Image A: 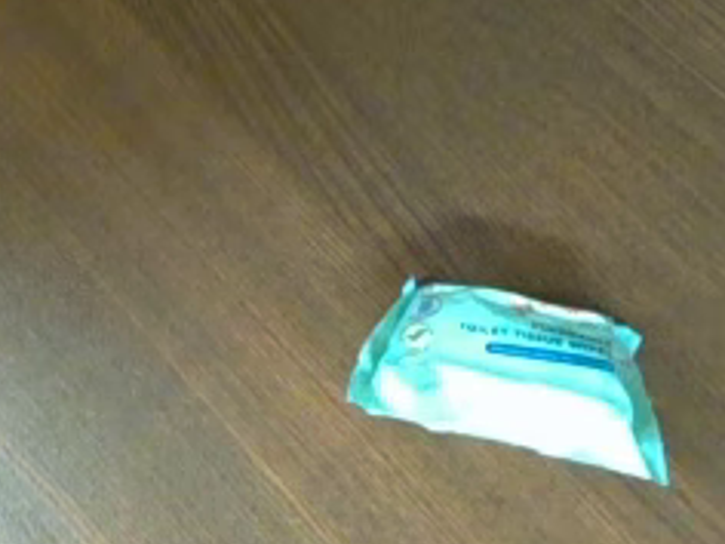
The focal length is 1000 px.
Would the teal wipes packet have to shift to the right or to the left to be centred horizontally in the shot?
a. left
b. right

a.

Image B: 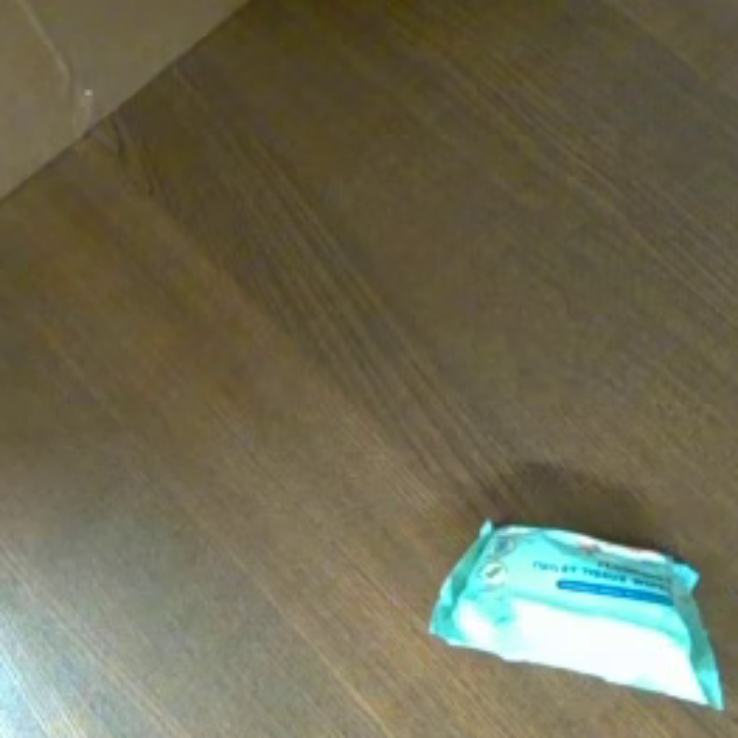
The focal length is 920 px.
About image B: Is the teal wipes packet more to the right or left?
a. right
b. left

a.

